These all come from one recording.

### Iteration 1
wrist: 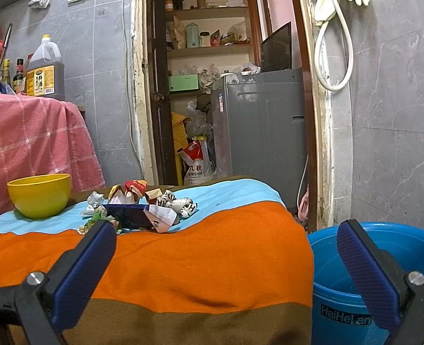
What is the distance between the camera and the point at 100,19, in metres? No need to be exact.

0.81 m

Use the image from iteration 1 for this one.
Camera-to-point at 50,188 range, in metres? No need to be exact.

0.39 m

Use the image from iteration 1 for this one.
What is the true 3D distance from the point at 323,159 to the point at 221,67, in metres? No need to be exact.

1.48 m


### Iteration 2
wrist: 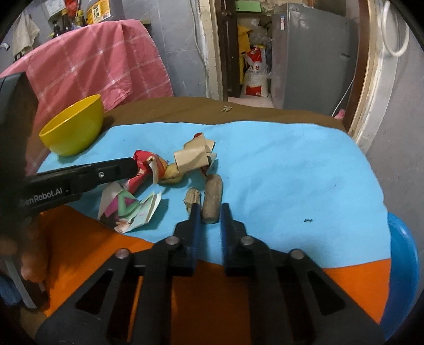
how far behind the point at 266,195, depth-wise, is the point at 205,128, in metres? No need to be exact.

0.07 m

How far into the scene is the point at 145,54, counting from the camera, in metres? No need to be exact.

0.42 m

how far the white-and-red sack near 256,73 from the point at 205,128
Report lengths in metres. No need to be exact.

1.39 m

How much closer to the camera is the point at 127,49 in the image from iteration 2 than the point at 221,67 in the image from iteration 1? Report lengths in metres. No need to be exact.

1.76 m

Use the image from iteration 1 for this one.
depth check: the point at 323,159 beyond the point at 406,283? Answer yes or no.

yes

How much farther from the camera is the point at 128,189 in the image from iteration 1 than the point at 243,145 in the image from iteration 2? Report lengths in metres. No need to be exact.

0.21 m

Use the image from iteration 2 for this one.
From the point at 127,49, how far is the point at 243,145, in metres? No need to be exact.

0.49 m

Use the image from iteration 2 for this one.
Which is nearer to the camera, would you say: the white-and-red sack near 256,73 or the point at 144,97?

the point at 144,97

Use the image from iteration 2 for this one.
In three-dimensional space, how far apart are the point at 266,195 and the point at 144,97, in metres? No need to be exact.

0.55 m

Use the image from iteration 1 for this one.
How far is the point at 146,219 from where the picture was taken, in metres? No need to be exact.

0.32 m

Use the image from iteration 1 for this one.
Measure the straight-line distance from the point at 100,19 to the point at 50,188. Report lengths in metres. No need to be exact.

0.77 m

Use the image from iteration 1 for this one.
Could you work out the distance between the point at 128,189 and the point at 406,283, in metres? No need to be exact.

0.36 m

